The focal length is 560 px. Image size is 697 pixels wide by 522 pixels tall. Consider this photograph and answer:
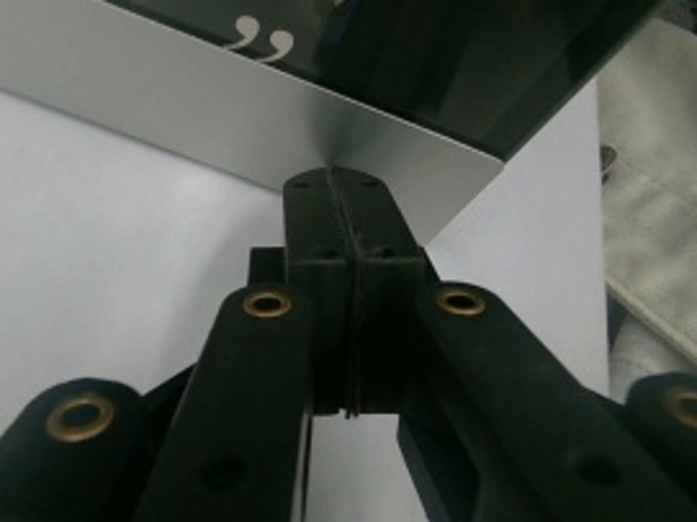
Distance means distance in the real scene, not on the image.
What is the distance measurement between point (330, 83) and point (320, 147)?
0.01 m

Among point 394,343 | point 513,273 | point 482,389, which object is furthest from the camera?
point 513,273

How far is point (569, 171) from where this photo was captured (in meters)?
0.14

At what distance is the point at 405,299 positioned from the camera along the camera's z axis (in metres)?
0.08

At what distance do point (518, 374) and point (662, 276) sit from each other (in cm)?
11.9

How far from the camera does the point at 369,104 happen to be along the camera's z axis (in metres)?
0.09

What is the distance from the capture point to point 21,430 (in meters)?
0.05

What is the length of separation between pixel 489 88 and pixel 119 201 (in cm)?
6.7

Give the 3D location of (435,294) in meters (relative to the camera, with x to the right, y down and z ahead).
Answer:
(0.011, 0.004, 0.075)

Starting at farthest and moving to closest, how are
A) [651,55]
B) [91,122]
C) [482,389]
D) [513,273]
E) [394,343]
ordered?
[651,55]
[513,273]
[91,122]
[394,343]
[482,389]

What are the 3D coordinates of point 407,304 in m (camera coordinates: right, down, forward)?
(0.008, 0.006, 0.079)

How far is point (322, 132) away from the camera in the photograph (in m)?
0.09

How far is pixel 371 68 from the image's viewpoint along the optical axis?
0.264ft

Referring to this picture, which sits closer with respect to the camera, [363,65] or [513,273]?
[363,65]

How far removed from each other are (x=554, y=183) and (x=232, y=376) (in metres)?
0.10

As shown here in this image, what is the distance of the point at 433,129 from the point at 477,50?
0.049 feet

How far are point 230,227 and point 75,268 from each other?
0.03 m

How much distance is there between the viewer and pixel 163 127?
3.83 inches

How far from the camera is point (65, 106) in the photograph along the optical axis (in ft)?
0.33

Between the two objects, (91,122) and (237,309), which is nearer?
(237,309)

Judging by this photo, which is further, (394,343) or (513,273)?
(513,273)

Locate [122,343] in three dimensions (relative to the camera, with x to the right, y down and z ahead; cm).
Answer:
(-4.0, 1.4, 9.5)

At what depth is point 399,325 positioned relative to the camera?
3.19 inches
